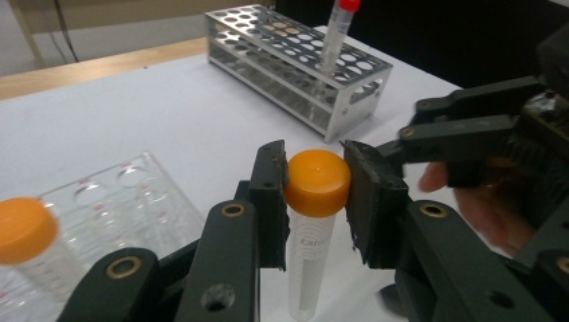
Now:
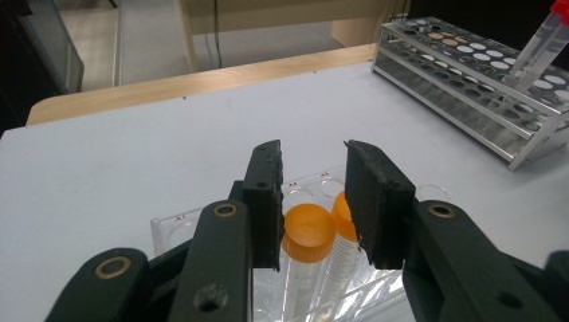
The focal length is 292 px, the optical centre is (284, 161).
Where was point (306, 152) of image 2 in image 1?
[122, 156]
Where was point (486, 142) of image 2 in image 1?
[306, 120]
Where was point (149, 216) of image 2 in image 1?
out of view
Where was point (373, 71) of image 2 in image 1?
[210, 62]
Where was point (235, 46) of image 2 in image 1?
[101, 45]
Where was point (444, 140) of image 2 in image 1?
[272, 122]
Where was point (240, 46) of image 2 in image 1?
[108, 45]
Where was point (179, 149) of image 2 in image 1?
out of view
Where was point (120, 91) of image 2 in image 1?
out of view
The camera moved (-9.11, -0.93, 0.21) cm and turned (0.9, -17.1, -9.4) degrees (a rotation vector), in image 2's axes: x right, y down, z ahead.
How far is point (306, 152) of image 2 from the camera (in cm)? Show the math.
Match in image 1: (122, 156)
Lens distortion: small
Without the rotation = (122, 156) rotated by (-0.9, 17.1, 9.4) degrees = (224, 144)
Shift in x = 224 − 306 = -82 px
Pixels from centre = 224 − 284 = -60 px
Depth = (focal length × move right − pixels from centre × move ahead) / shift = (292 × (-9.11) − (-60) × 0.21) / (-82) = (-2660.12 − (-12.6)) / (-82) = -2647.52 / (-82) = 32.3 cm
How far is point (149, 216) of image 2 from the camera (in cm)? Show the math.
Match in image 1: out of view, so can't triangulate
Depth by eye ≈ 25.4 cm
